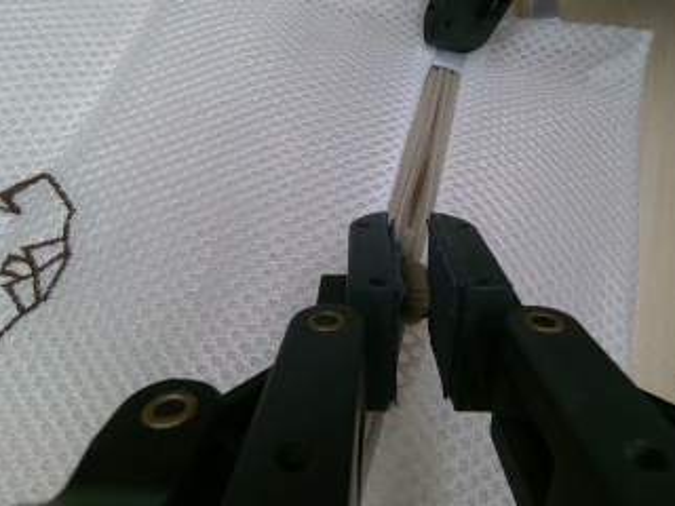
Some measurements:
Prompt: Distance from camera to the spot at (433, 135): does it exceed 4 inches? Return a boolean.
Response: True

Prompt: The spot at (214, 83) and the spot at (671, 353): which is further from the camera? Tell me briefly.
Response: The spot at (214, 83) is farther.

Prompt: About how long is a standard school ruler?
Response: A standard school ruler is about 30 centimetres long.

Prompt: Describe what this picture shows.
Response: A black robotic gripper is closed around a beige cord-like strip lying over white mesh fabric, with some dark brown stitching on the left and a pale wooden-looking surface on the right.

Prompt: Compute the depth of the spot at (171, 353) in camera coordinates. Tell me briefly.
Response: About 5.4 inches.

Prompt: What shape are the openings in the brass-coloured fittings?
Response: They are round.

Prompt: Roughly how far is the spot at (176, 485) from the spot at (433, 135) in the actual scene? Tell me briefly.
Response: About 5.7 inches.

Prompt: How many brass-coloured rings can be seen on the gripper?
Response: There are three brass-coloured rings.

